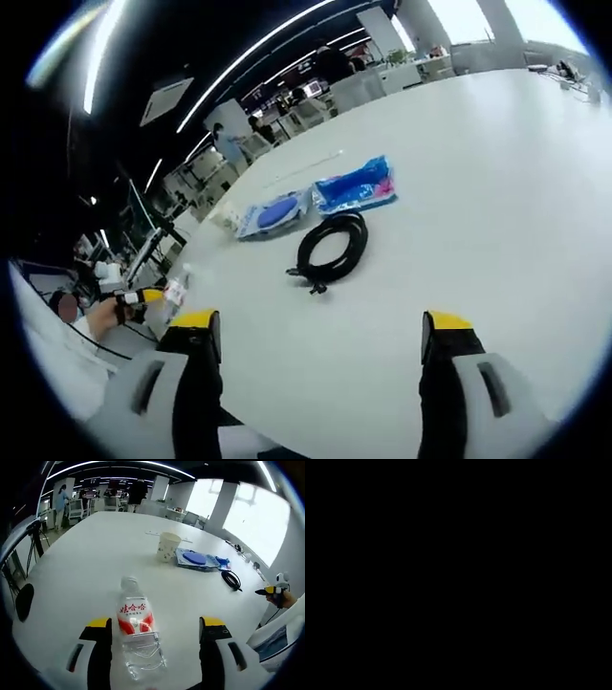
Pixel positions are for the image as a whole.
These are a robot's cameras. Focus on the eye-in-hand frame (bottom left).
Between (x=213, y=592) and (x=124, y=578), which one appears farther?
(x=213, y=592)

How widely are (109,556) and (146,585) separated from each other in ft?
0.489

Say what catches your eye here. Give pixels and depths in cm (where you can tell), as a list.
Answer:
- paper cup [168,547]: 28.0 cm
- thin white strip [155,533]: 50.3 cm
- clear water bottle [137,628]
- coiled black cable [232,579]
- white table [86,566]: 22.1 cm

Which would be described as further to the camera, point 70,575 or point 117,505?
point 117,505

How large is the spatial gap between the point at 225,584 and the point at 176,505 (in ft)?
18.601

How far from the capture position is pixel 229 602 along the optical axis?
25.5cm

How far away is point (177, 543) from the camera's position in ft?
0.903

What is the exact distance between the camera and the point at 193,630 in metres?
0.170

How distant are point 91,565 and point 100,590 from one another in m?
0.091

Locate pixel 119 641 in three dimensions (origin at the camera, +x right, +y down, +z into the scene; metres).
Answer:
(-0.057, 0.106, 0.127)

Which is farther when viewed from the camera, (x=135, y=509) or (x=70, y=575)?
(x=135, y=509)

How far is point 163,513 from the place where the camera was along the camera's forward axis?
1479 millimetres

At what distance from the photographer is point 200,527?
277.1 cm

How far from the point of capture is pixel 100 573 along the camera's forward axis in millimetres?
219

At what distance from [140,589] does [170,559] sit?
0.157 meters

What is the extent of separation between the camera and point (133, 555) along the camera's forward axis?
1.007ft

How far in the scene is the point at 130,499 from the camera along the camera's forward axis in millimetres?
1981

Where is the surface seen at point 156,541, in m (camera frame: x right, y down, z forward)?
(0.001, -0.148, 0.431)
